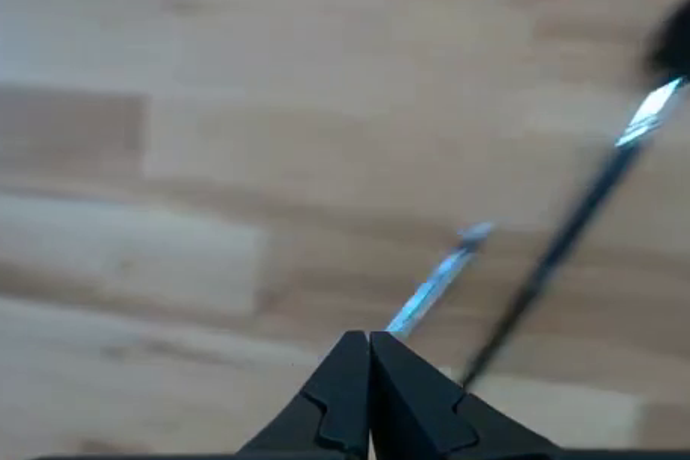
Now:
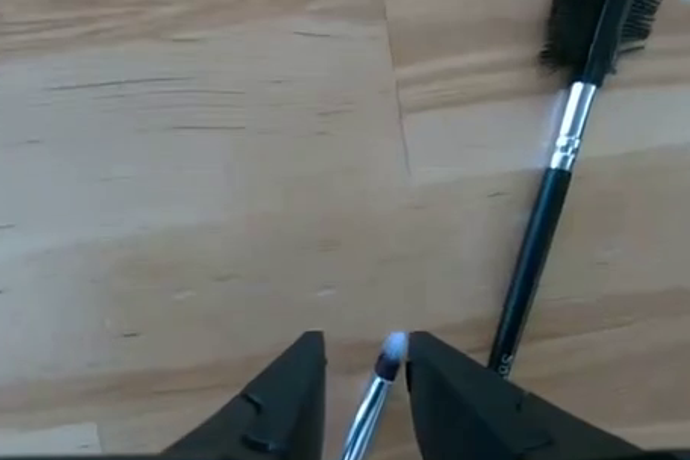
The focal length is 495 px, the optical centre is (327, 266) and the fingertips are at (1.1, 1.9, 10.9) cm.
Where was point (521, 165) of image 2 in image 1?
[605, 132]
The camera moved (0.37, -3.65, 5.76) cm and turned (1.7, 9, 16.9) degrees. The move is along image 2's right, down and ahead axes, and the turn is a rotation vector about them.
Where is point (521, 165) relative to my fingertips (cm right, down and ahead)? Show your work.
Same point in image 1: (605, 132)
Lens distortion: small
Without the rotation = (605, 132) rotated by (-1.7, -9, -16.9) degrees = (466, 97)
Disparity in y = 97 - 165 = -68 px
Pixels from centre = 97 - 266 = -169 px
Depth = (focal length * move down - pixels from centre * move ahead) / disparity = (495 * (-3.65) - (-169) * 5.76) / (-68) = (-1806.75 - (-973.44)) / (-68) = -833.31 / (-68) = 12.3 cm
Right of the camera = (x - centre x) * depth / focal length = (521 - 327) * 12.3 / 495 = 4.8 cm
Down from the camera = (y - centre y) * depth / focal length = (165 - 266) * 12.3 / 495 = -2.5 cm
Offset = (right, down, depth) - fingertips = (4.8, -2.5, 12.3) - (1.1, 1.9, 10.9) = (3.7, -4.4, 1.4) cm
Between the fingers? no
